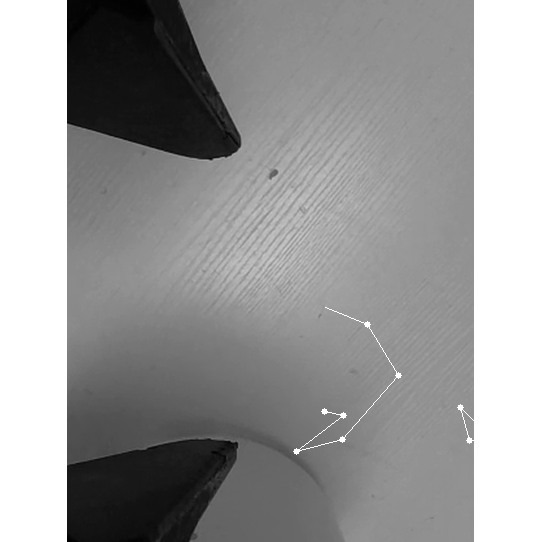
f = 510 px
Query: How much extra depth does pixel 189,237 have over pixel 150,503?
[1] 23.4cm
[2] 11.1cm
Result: [1]
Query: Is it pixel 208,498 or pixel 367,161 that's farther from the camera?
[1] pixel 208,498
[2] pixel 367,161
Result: [2]
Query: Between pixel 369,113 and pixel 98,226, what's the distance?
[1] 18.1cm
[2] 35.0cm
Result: [1]
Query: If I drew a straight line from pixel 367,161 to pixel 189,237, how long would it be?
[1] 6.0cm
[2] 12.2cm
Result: [2]
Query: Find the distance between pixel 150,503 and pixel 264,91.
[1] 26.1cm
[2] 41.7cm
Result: [1]
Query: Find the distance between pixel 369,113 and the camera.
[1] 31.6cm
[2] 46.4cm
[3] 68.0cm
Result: [1]
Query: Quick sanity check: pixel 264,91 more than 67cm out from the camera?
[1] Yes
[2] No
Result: [2]
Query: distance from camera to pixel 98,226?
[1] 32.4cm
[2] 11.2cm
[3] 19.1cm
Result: [1]
